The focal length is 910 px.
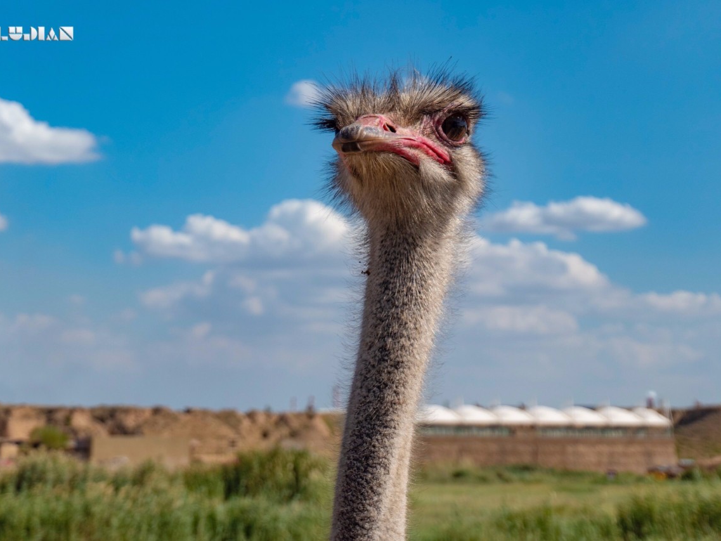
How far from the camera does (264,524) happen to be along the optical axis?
9.55 metres

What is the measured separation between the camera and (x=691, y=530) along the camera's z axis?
833 centimetres

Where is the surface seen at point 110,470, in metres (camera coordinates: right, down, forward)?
(-3.63, 2.91, 13.34)

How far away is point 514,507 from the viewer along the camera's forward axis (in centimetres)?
1166

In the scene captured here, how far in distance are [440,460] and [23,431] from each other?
1063 inches

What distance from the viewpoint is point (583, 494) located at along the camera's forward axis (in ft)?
59.5

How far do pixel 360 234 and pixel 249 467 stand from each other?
12.0 m

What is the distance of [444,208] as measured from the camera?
277 centimetres

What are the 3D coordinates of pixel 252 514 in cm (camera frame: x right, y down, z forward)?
(-116, 262, 985)

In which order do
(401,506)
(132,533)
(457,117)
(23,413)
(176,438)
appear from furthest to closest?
(23,413) > (176,438) > (132,533) > (457,117) > (401,506)

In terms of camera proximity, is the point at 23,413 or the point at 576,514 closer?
the point at 576,514

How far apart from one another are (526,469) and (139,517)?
23.5 m

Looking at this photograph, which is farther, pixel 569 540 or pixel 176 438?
pixel 176 438

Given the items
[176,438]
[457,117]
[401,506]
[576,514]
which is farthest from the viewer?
[176,438]

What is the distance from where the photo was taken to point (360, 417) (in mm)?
2397

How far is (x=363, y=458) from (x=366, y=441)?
4 cm

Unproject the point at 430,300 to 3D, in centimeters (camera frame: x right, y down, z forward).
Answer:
(20, 9, 262)

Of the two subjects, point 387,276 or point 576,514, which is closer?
point 387,276

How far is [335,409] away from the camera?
2712 millimetres

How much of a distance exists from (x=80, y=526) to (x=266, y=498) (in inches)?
189

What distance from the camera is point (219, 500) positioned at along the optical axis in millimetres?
11738

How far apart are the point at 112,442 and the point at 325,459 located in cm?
1281

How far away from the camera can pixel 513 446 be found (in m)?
32.6
